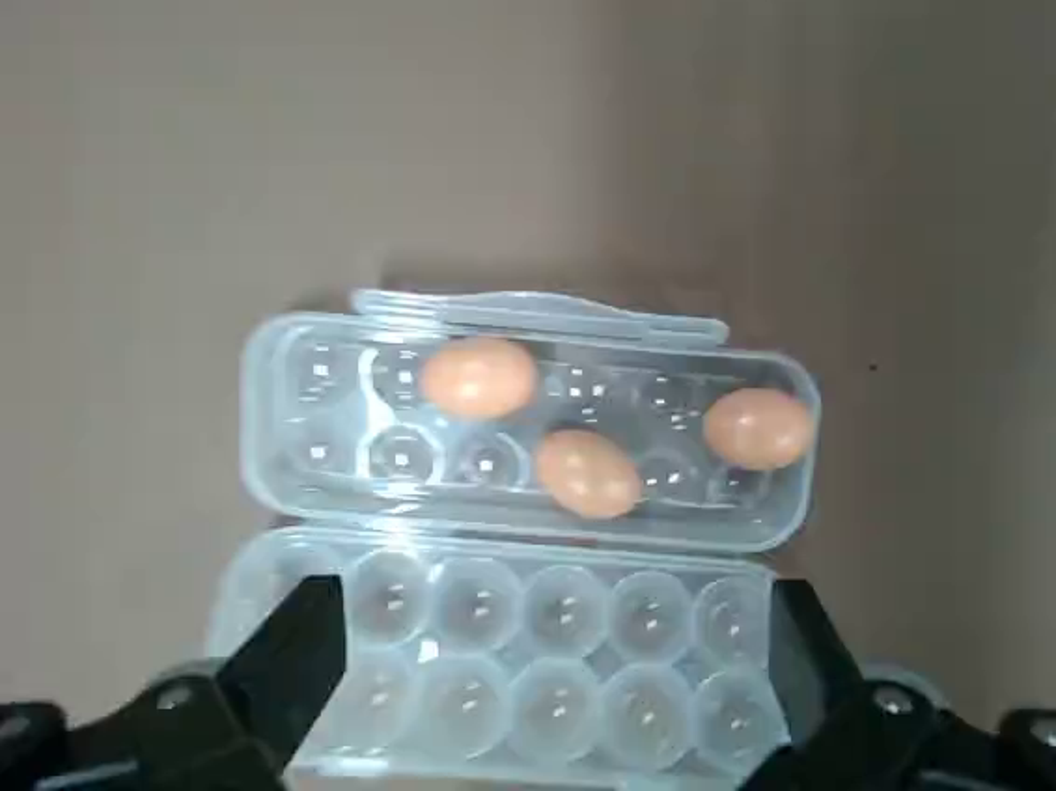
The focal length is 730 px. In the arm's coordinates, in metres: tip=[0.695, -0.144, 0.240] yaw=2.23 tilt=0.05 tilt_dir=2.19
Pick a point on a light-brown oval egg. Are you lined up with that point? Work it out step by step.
Light-brown oval egg: at (478, 379)
Going straight down, the gripper lands at: (571, 391)
Gap right in the picture ≈ -0.045 m
Gap up in the picture ≈ 0.012 m
Picture right, in the arm's axes = (cos(yaw), sin(yaw)) = (cos(2.23), sin(2.23)) = (-0.612, 0.790)
Picture up, in the arm's axes = (-sin(yaw), cos(yaw)) = (-0.790, -0.612)
Move = gap right × picture right + gap up × picture up = -0.045 × (-0.612, 0.790) + 0.012 × (-0.790, -0.612) = (0.018, -0.043) m
Goal = tip + move = (0.695, -0.144) + (0.018, -0.043) = (0.713, -0.187) m
Length of the move = √(0.018² + (-0.043)²) = 0.047 m
Lined up (within 0.02 m)? 0.047 ≥ 0.02, so no
